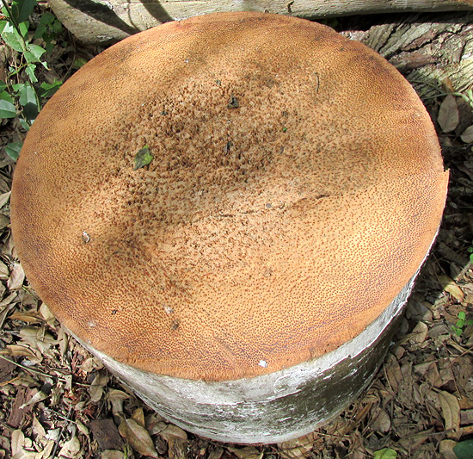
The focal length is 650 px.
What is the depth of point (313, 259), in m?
0.614
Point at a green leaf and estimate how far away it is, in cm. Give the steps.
Position in the image: (29, 102)
Opposite edges: (26, 83), (32, 120)
Span in the image = √((32 − 26)² + (120 − 83)²) = 37 px
Physical span ≈ 4.9 cm
Depth = focal length × physical span / span in the image = 650 × 4.9 / 37 = 86.1 cm
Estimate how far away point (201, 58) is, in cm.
69.8
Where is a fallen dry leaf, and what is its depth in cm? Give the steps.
Position in the image: (450, 413)
Opposite edges: (445, 391), (457, 439)
Span in the image = √((457 − 445)² + (439 − 391)²) = 49 px
Physical span ≈ 6.6 cm
Depth = focal length × physical span / span in the image = 650 × 6.6 / 49 = 87.6 cm
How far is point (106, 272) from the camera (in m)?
0.626
